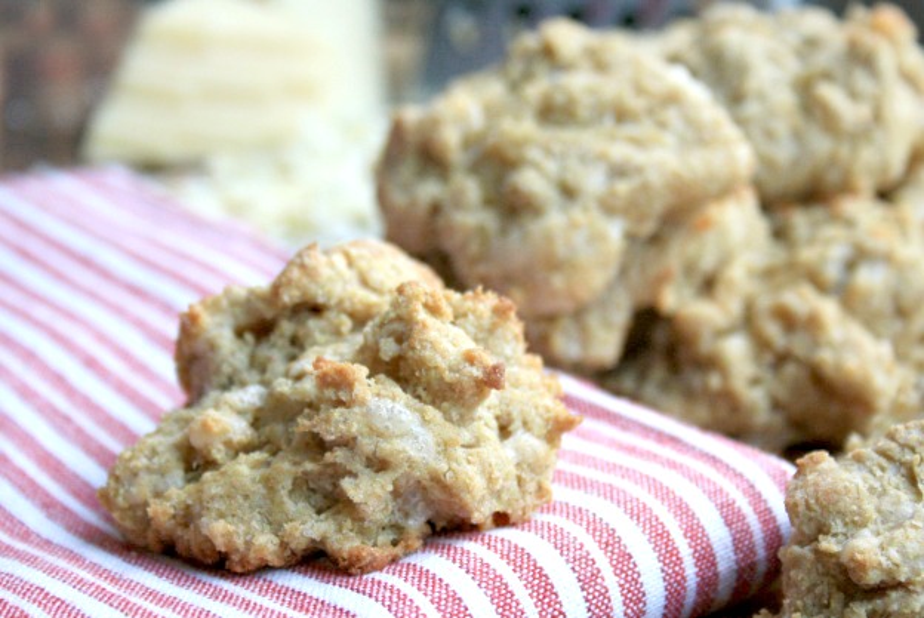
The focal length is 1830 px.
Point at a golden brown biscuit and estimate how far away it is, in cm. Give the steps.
Pixel: (344, 421)
Edge pixels: (99, 492), (553, 377)
Span in pixels = √((553 - 99)² + (492 - 377)²) = 468 px
True span ≈ 7.0 cm
Depth = focal length × true span / span in pixels = 1830 × 7.0 / 468 = 27.4 cm
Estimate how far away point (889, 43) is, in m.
0.362
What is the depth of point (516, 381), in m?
0.280
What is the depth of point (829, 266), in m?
0.336
